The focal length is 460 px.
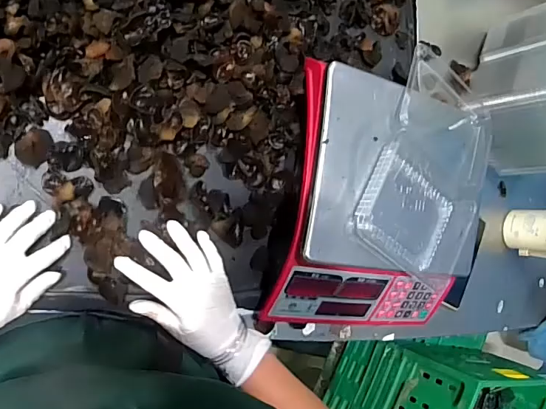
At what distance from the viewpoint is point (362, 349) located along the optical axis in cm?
89.9

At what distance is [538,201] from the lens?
3.078 ft

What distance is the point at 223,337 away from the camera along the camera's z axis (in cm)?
46.7

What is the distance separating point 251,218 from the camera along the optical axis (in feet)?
1.83

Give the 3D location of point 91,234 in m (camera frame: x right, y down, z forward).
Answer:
(-0.194, 0.034, 0.464)

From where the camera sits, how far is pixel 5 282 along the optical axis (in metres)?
0.39

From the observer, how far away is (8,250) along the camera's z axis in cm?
39.7

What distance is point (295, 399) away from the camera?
457 millimetres

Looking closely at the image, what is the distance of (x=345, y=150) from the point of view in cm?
50.4

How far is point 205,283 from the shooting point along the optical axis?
1.553ft
